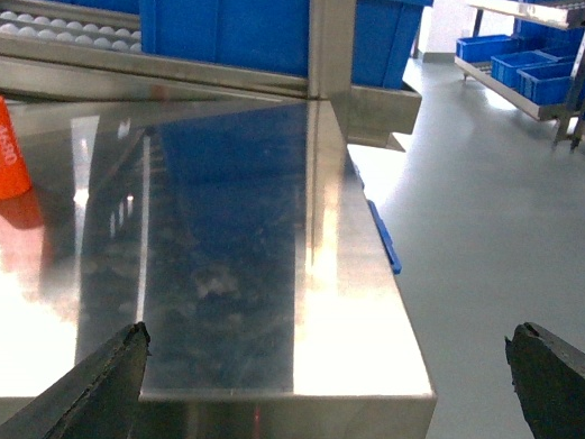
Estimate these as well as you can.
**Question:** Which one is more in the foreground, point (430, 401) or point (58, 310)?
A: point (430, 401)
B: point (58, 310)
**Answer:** A

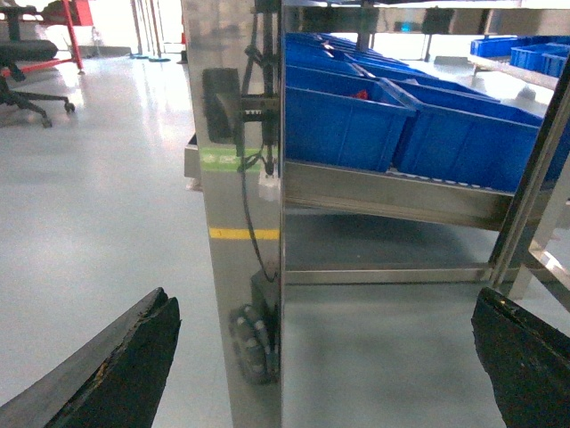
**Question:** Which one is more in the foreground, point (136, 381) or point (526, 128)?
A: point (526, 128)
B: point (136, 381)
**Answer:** B

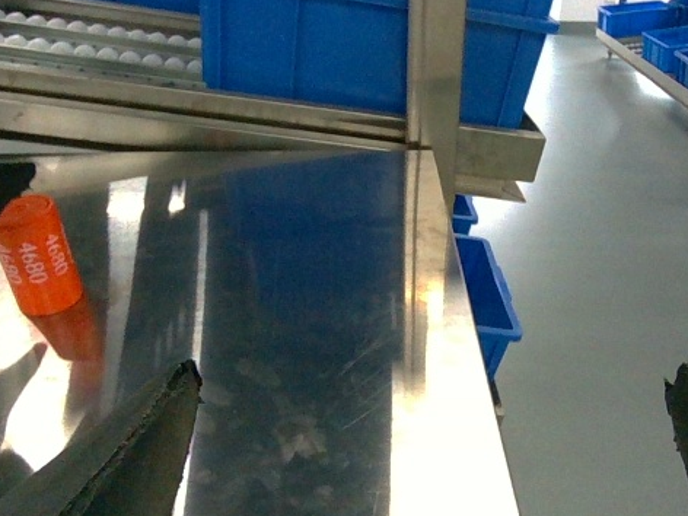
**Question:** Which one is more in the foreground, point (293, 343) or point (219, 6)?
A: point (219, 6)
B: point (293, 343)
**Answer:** B

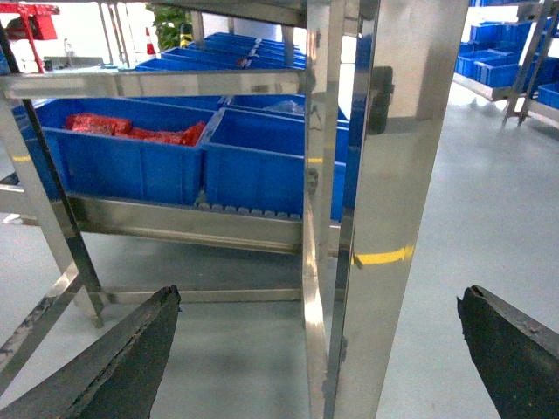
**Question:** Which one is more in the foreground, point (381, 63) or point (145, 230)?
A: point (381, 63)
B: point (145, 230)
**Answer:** A

